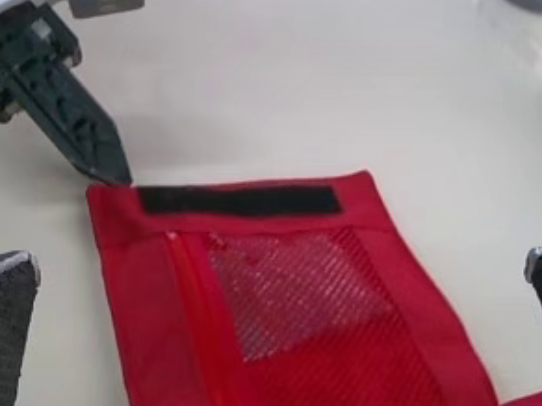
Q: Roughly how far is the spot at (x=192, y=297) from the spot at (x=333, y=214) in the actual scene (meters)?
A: 0.117 meters
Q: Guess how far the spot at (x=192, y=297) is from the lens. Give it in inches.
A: 14.2 inches
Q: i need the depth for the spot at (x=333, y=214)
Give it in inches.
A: 17.3 inches
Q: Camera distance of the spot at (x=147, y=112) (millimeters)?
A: 463 millimeters
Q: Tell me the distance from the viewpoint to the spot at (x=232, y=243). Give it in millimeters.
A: 396 millimeters
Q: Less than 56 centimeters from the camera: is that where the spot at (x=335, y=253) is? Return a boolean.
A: true
